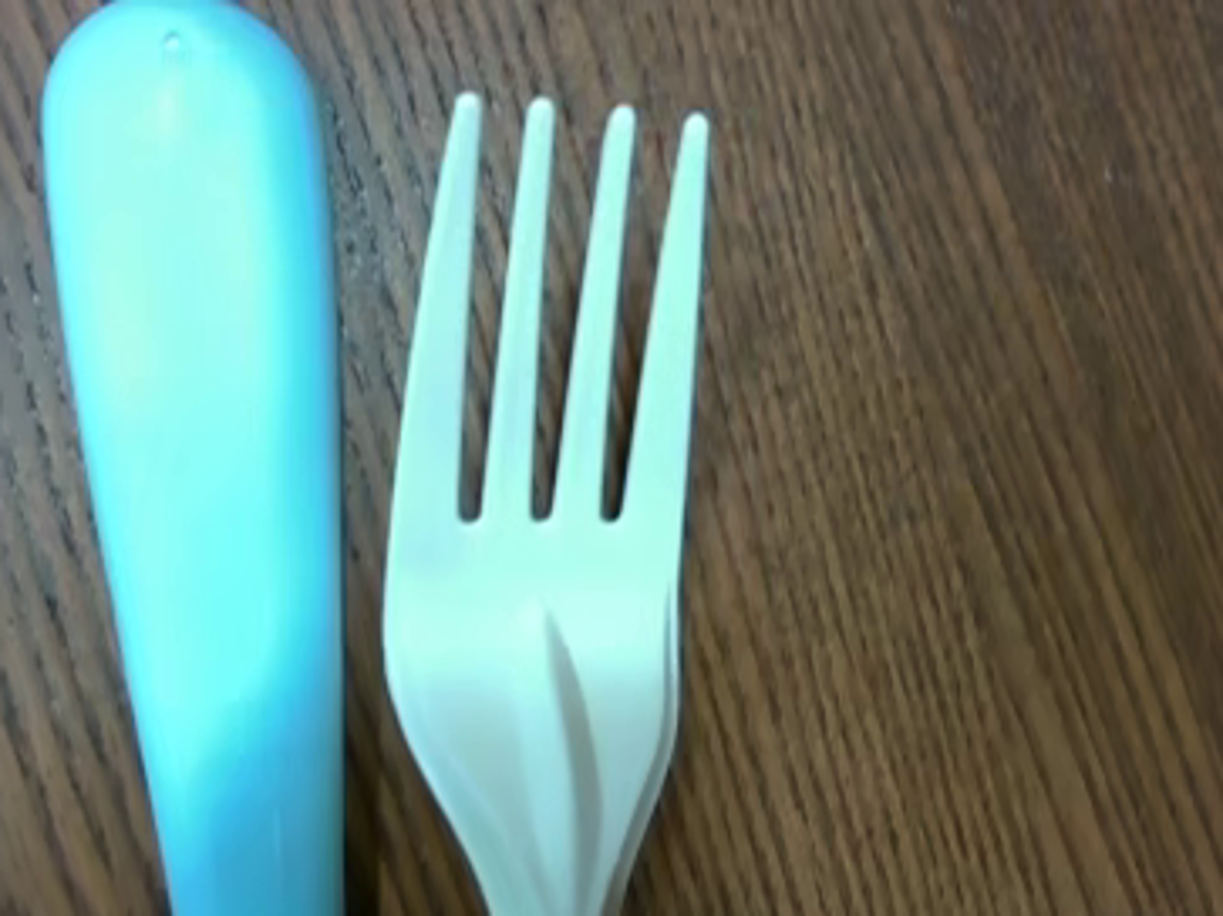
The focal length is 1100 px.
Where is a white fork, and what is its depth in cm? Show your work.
Position in the image: (530, 601)
Opposite edges: (385, 644), (674, 661)
Apparent size = sqrt((674 - 385)^2 + (661 - 644)^2) = 289 px
Physical size: about 2.6 cm
Distance = focal length * physical size / apparent size = 1100 * 2.6 / 289 = 9.9 cm
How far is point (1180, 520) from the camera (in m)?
0.116
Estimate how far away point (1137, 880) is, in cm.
11.5
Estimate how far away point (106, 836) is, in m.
0.093
